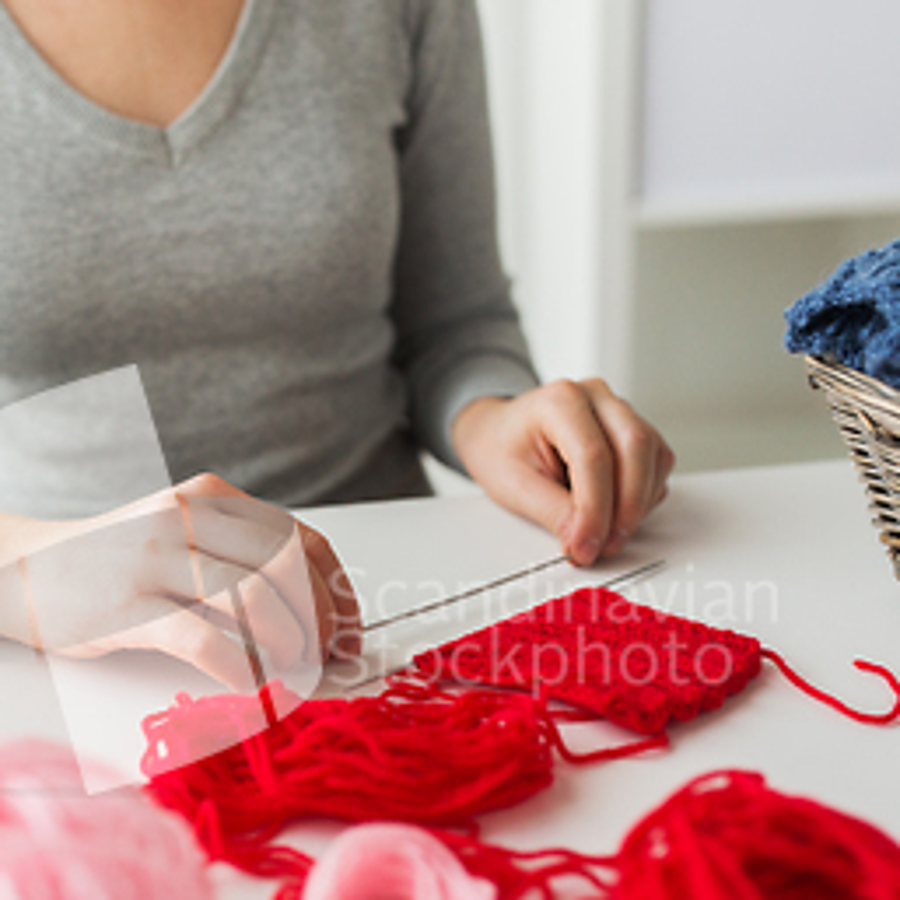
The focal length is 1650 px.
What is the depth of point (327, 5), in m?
0.964
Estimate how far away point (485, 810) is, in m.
0.535
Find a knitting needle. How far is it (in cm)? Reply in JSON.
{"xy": [607, 586], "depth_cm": 72.9}
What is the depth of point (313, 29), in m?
0.957
